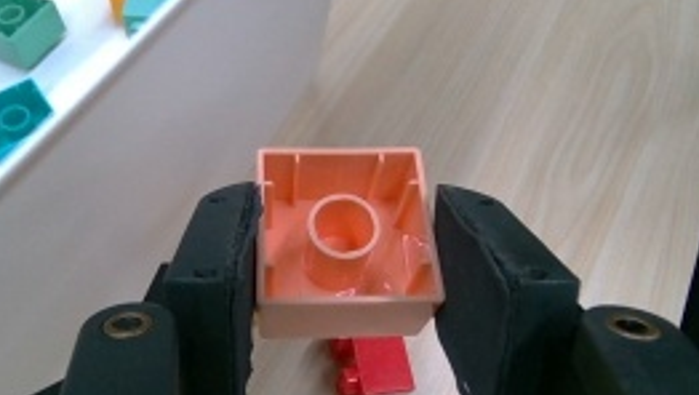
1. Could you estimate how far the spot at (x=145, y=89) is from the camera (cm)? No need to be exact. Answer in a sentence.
The spot at (x=145, y=89) is at a depth of 13 cm.
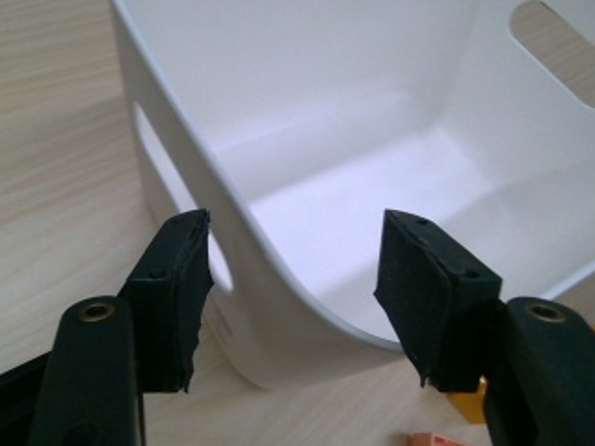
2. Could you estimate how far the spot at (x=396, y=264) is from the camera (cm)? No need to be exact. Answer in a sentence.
The spot at (x=396, y=264) is at a depth of 10 cm.
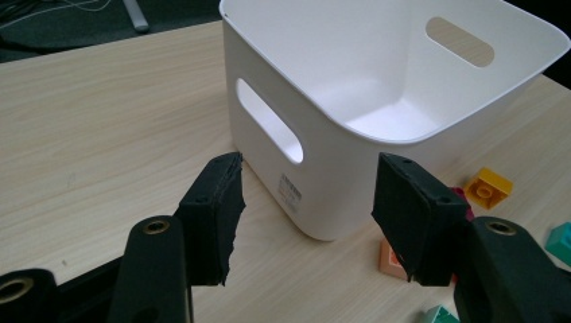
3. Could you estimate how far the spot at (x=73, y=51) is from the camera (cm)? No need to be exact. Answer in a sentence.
The spot at (x=73, y=51) is at a depth of 38 cm.
